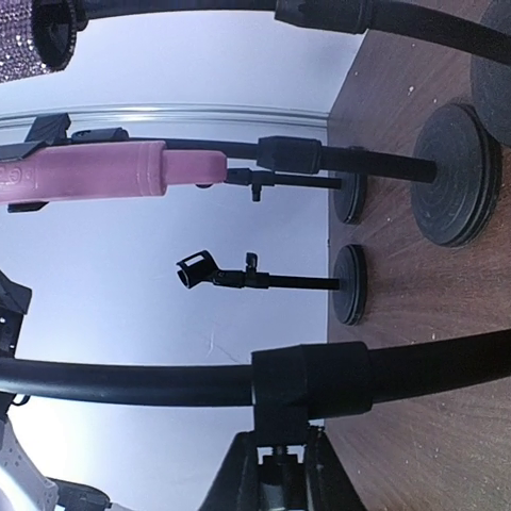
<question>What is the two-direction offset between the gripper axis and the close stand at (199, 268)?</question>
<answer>105 mm to the left, 121 mm down.</answer>
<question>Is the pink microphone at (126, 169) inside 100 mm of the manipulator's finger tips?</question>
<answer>No.</answer>
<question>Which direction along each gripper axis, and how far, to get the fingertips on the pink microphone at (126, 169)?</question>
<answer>83 mm to the left, 56 mm up, 120 mm forward.</answer>
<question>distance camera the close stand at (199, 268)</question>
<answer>471 mm.</answer>
